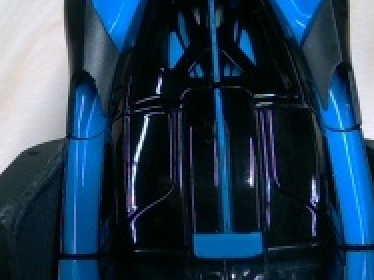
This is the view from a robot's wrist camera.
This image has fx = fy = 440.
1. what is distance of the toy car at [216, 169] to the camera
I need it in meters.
0.081 m.
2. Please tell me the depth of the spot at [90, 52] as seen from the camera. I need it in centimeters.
8.7 cm.
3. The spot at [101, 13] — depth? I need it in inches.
3.5 in.
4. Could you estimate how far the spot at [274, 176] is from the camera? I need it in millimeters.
81 mm.
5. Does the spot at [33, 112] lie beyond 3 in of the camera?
Yes.
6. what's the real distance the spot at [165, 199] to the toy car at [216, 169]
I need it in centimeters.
1.1 cm.
